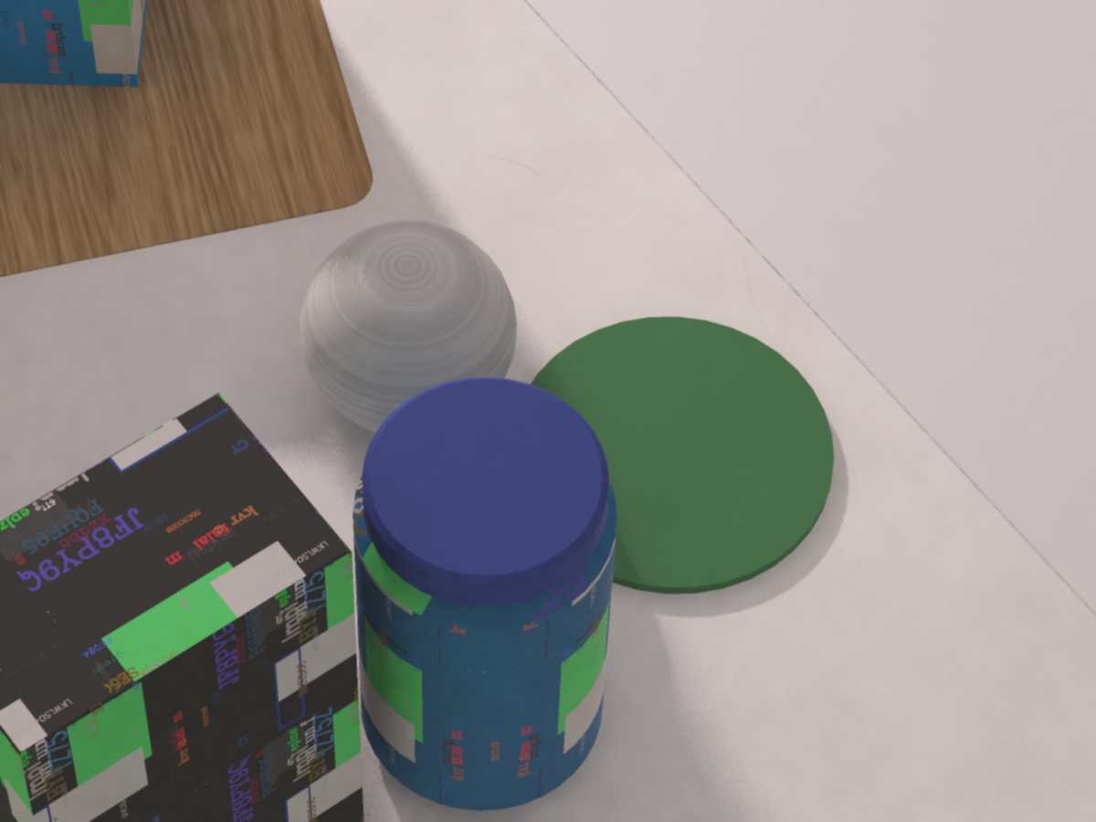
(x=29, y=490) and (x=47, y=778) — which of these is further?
(x=29, y=490)

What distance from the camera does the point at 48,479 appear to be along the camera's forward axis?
1.08 metres

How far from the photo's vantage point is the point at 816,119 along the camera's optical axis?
2.23m

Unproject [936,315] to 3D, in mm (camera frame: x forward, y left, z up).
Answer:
(2148, -239, 59)

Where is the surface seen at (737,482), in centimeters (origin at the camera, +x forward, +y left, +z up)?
(108.4, -5.9, -2.2)

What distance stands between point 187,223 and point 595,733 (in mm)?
233

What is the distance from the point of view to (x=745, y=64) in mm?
2254

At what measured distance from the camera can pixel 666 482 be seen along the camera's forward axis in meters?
1.08

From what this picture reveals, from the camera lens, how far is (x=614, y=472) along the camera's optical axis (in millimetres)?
1085

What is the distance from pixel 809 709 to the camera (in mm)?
1045

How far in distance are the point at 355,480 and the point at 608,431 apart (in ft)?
0.26

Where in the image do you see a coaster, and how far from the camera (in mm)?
(698, 448), 1091 mm

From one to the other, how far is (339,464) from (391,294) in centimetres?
7.0

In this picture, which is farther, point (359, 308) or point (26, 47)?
point (26, 47)

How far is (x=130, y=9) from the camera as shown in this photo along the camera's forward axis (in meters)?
1.14

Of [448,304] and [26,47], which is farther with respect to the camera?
[26,47]

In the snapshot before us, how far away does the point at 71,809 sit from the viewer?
87.9cm

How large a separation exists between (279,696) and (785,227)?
4.285ft
